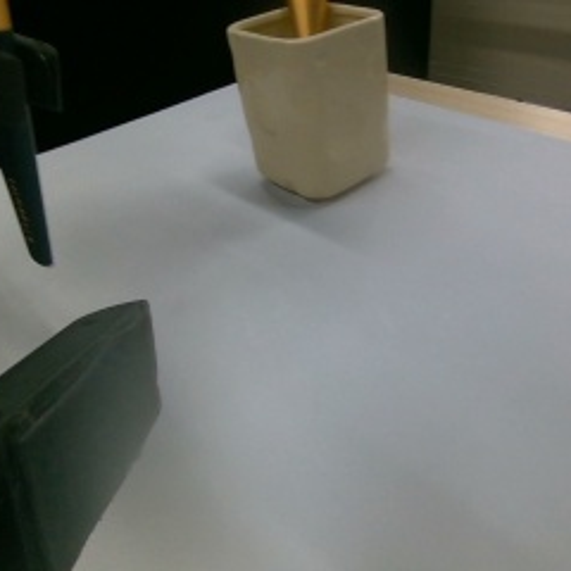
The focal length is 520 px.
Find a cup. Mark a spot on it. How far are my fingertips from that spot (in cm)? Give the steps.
Where the fingertips would meet: pixel (394, 314), depth ≈ 11.2 cm
Cup: pixel (315, 93), depth ≈ 30.7 cm
Ahead = object depth - fingertip depth = 30.7 - 11.2 = 19.5 cm
Right of the fingertips ≈ -3.1 cm
Down from the fingertips ≈ -12.0 cm
Straight-line distance = √(ahead² + right² + down²) = √(19.5² + (-3.1)² + (-12.0)²) = 23.1 cm
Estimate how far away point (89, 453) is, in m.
0.07
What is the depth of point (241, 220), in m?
0.35
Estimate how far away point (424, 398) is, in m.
0.22
